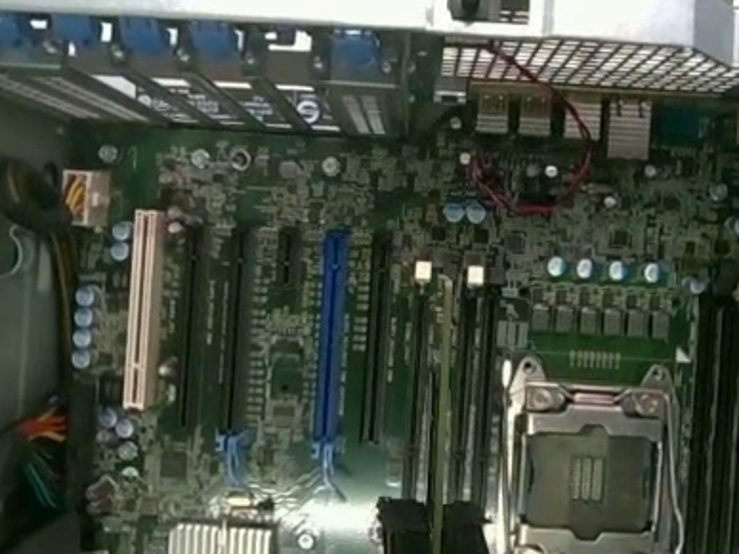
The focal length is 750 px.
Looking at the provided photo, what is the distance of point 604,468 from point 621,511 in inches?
0.78

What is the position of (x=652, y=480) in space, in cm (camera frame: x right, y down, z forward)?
(12.3, 8.9, 32.6)

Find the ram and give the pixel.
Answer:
(445,390)

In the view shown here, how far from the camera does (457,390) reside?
0.331 metres

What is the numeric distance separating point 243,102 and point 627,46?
0.461ft

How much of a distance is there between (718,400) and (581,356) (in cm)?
6.2

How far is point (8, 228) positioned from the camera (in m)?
0.297

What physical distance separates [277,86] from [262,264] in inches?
4.52

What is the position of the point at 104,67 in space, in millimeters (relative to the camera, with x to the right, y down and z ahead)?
(-82, -65, 231)

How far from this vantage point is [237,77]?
23.0 cm

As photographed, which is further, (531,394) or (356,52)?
(531,394)

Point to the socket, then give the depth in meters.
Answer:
[589,476], 0.328 meters

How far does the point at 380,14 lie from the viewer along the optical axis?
0.181 meters

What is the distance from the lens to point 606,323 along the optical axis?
0.322m

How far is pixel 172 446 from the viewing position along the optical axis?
34.1 cm

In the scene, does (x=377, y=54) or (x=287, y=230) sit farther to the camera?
(x=287, y=230)

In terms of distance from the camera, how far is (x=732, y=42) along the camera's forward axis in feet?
0.622

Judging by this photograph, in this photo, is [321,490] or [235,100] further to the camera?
[321,490]

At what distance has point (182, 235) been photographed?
336 millimetres
